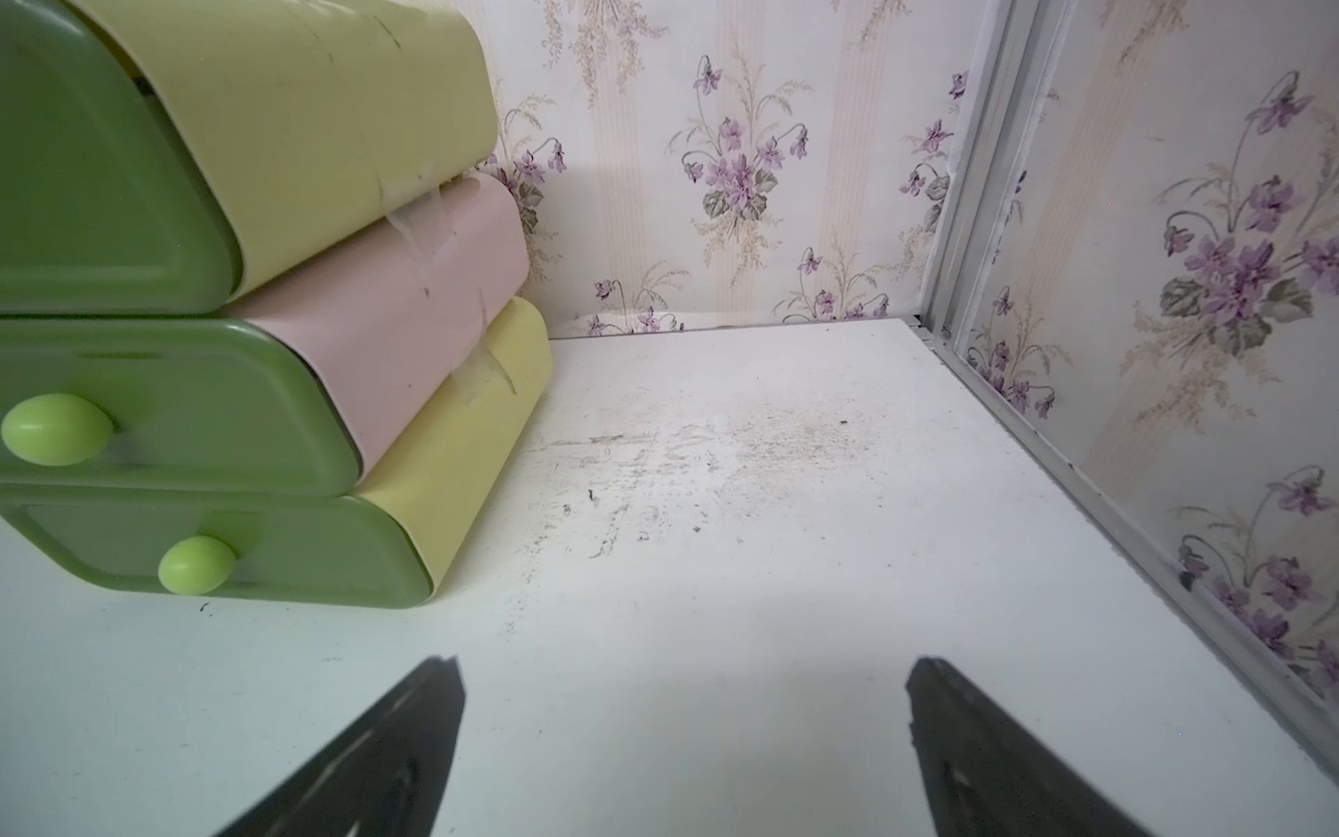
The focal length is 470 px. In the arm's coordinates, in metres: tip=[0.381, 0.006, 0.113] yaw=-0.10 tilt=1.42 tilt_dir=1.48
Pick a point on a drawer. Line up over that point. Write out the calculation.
Drawer: at (365, 547)
Where the gripper would land: below the image
Error right in the image ≈ -0.142 m
Error up in the image ≈ 0.089 m
Image right, in the arm's axes = (cos(yaw), sin(yaw)) = (cos(-0.10), sin(-0.10)) = (0.995, -0.100)
Image up, in the arm's axes = (-sin(yaw), cos(yaw)) = (0.100, 0.995)
Move = error right * image right + error up * image up = -0.142 * (0.995, -0.100) + 0.089 * (0.100, 0.995) = (-0.132, 0.103) m
Goal = tip + move = (0.381, 0.006) + (-0.132, 0.103) = (0.249, 0.109) m
Distance to move = sqrt((-0.132)^2 + 0.103^2) = 0.167 m
Lined up to begin with (within 0.02 m)? 0.167 >= 0.02, so no
